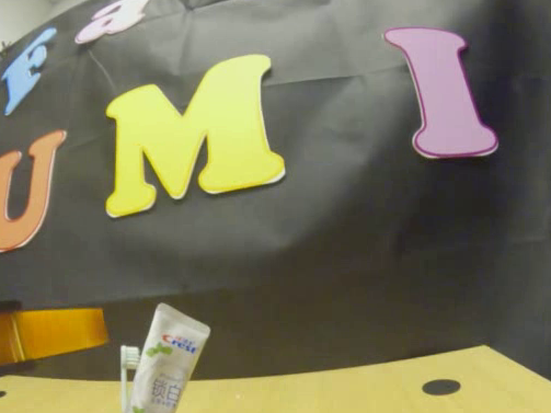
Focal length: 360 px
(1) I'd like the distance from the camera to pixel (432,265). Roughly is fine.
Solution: 51 centimetres or so.
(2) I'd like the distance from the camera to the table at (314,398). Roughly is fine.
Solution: 41 centimetres or so.
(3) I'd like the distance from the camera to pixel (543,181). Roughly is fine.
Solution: 47 centimetres or so.
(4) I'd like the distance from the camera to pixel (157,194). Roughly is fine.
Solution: 63 centimetres or so.
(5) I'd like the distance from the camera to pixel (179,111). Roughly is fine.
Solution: 67 centimetres or so.
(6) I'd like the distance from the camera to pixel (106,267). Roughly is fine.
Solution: 60 centimetres or so.
